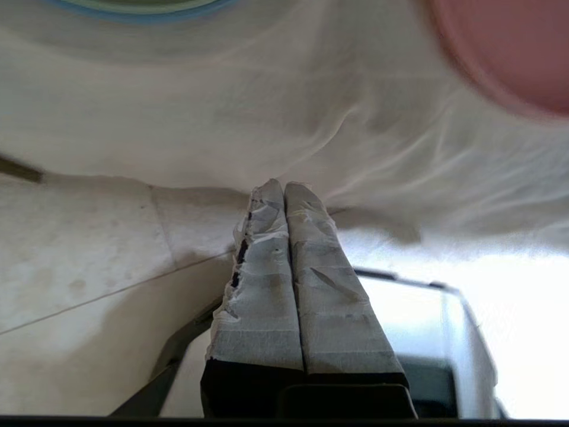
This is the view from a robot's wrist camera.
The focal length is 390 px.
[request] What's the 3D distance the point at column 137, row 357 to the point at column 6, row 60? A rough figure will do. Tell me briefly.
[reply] Just about 569 millimeters.
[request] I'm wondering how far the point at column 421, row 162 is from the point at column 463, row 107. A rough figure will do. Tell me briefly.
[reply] My estimate is 43 millimeters.
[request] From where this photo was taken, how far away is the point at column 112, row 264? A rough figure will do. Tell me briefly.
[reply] About 613 millimeters.
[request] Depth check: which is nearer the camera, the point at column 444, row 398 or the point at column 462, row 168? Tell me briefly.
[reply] Should be the point at column 462, row 168.
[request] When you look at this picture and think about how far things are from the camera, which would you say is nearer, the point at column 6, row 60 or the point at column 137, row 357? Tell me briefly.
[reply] Closer: the point at column 6, row 60
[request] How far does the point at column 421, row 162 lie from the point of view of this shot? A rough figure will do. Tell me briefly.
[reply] Its depth is about 271 millimeters.
